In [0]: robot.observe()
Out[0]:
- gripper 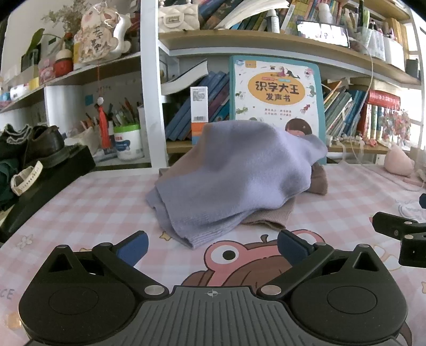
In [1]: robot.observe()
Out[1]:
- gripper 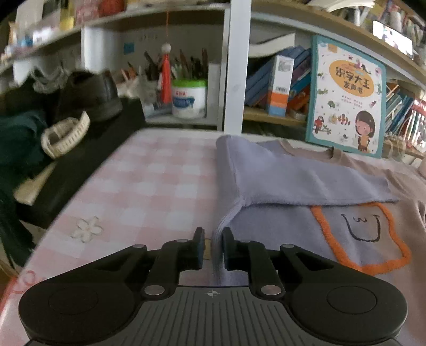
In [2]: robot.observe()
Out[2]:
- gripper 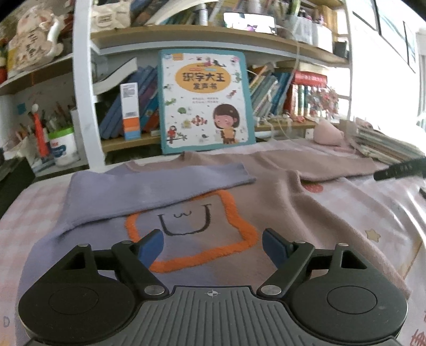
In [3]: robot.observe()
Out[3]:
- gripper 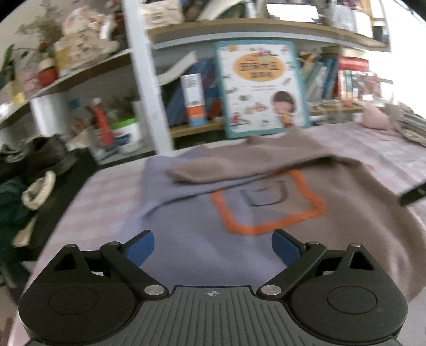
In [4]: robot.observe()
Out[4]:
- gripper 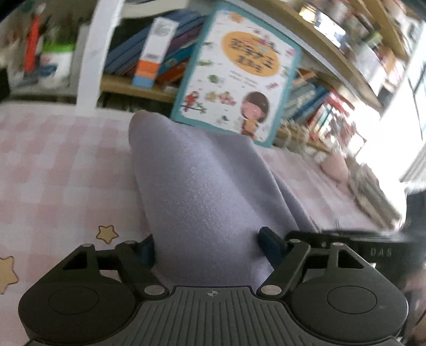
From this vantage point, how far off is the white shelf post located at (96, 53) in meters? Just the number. 0.236
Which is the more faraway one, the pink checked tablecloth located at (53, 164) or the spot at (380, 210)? spot at (380, 210)
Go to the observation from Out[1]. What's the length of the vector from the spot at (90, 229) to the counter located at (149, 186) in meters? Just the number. 0.096
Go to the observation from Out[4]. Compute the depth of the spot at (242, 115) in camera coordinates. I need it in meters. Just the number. 0.402
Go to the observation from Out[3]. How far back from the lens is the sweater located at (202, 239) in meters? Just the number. 0.217
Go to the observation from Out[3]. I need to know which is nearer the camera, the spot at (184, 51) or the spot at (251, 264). spot at (251, 264)
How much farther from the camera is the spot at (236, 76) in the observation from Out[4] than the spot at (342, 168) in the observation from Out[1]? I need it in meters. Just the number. 0.067
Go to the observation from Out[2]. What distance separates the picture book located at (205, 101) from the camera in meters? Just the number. 0.471
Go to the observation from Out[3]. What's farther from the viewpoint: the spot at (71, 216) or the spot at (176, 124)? spot at (176, 124)
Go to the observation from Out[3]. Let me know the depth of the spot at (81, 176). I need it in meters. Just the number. 0.424
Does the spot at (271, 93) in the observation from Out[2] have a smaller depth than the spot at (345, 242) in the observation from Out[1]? No
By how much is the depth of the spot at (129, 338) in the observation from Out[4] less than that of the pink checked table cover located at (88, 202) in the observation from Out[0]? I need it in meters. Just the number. 0.276
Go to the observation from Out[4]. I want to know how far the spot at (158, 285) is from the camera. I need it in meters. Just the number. 0.061
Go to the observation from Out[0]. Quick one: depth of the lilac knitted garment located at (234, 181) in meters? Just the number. 0.257
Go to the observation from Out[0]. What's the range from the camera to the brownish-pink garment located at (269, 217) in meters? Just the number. 0.249
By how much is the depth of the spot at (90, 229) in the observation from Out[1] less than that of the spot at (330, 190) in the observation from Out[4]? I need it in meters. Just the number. 0.270
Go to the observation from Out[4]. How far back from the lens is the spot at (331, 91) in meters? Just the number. 0.551
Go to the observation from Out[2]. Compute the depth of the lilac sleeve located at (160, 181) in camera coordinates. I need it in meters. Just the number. 0.315
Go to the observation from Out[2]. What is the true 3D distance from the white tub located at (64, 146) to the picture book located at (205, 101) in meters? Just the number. 0.399
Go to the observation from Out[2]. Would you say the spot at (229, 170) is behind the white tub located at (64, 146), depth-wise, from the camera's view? No
